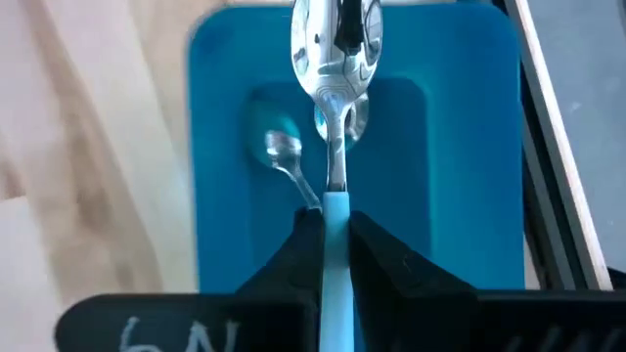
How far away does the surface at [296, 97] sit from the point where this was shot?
roughly 7.2 in
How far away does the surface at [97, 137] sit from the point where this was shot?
roughly 7.1 in
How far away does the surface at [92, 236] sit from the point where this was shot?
roughly 7.1 in
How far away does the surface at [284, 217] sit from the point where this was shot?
roughly 7.2 in
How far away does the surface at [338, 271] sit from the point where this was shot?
roughly 3.6 in
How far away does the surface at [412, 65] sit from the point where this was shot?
roughly 6.5 in
